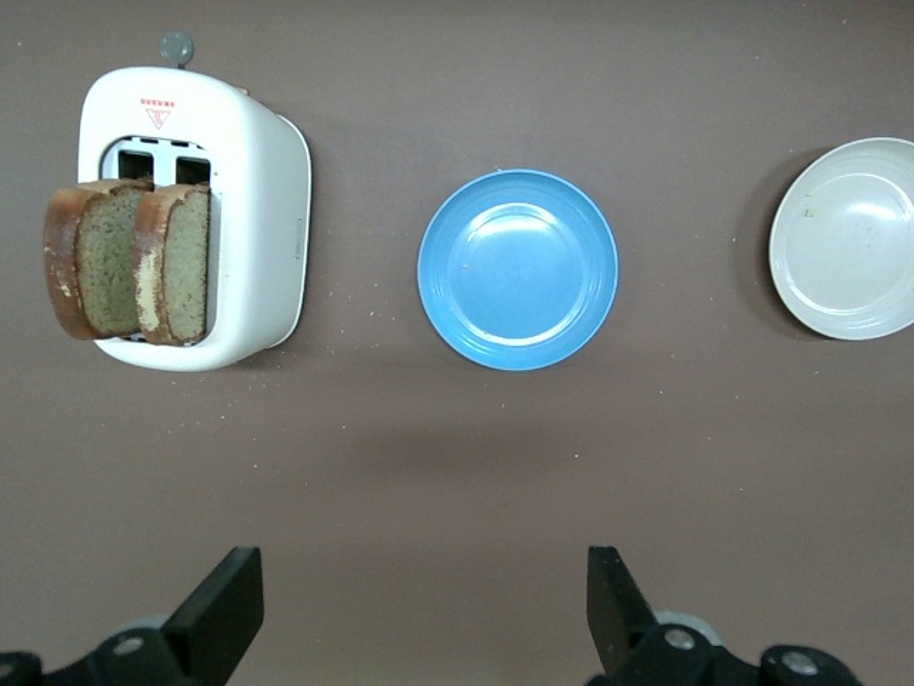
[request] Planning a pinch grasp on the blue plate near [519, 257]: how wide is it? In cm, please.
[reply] 19.6 centimetres
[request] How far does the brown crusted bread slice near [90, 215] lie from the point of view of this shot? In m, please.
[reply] Approximately 0.342 metres.
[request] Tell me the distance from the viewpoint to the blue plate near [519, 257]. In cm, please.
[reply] Looks like 56.3 centimetres.
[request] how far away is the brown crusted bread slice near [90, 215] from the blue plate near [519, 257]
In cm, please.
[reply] About 36.4 centimetres, straight-line.
